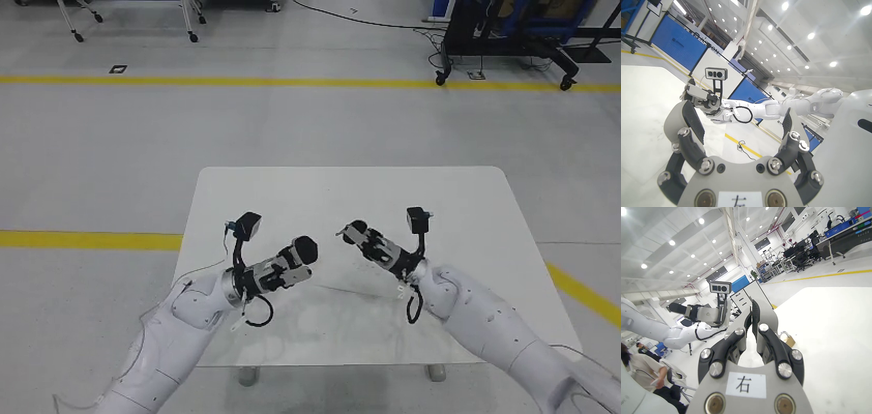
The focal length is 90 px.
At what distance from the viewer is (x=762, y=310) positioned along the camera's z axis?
102mm

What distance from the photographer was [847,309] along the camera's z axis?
27.4cm

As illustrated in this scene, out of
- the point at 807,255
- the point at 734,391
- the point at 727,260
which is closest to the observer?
the point at 734,391

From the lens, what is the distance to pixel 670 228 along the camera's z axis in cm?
258.2

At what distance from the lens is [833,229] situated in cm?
214.7

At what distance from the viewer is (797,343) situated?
286 millimetres

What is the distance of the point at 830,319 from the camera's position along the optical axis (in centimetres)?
28.6

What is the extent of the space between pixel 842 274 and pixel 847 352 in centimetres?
254.5

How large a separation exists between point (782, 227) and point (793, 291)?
587.0 cm

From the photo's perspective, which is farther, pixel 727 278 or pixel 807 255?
pixel 727 278

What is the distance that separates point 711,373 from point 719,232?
17.695 feet

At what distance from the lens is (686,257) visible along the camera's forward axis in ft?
13.159

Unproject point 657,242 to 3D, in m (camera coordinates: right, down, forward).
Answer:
(-3.047, -2.060, 2.656)

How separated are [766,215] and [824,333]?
668.8cm

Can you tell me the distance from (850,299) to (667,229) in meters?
4.373

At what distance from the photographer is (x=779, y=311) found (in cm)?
52.9

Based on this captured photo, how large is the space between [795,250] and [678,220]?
4382mm

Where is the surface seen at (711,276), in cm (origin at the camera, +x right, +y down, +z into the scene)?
(-256.3, -202.5, 604.0)

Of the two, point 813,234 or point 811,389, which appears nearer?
point 811,389

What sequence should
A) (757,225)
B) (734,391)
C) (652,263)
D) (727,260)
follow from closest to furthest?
(734,391)
(652,263)
(757,225)
(727,260)

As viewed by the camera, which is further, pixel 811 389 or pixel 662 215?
pixel 662 215

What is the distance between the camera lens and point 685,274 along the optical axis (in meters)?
4.972

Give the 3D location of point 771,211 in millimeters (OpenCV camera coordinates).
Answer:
(1056, -4943, 4574)
